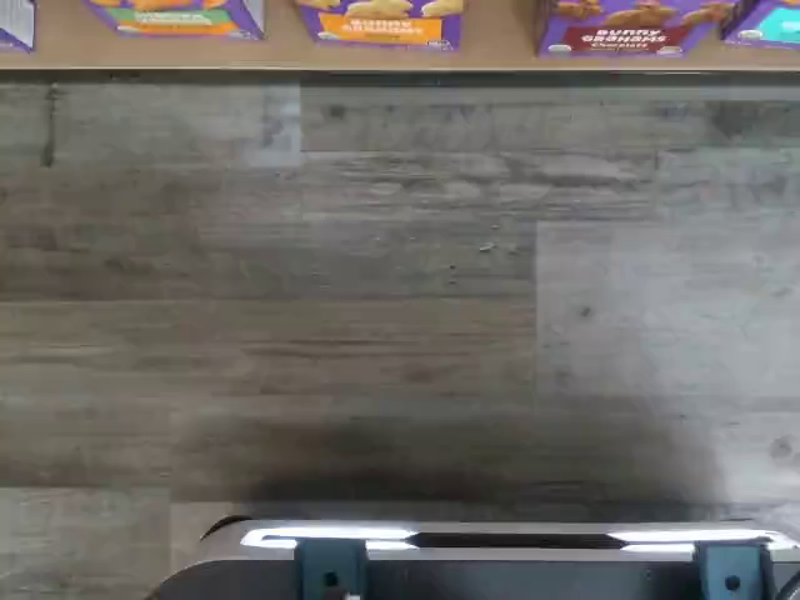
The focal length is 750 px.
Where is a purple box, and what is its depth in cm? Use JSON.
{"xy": [409, 24], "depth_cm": 65.3}
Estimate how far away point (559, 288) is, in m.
0.793
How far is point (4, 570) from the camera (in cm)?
80.9
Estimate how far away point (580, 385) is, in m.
0.793
